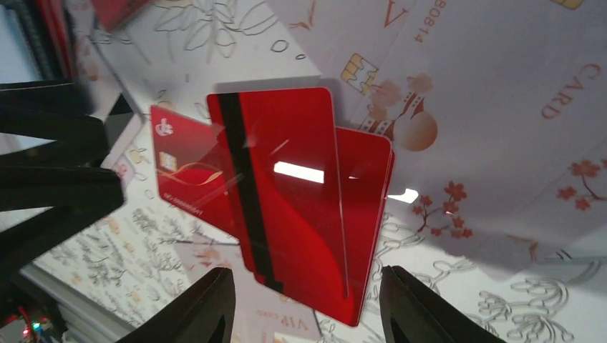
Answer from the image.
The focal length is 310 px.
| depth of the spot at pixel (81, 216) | 10.0 cm. |
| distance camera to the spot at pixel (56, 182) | 9.0 cm. |
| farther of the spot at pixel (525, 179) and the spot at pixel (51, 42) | The spot at pixel (51, 42). |
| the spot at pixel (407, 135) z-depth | 9.3 cm. |
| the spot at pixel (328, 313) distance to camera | 14.0 cm. |
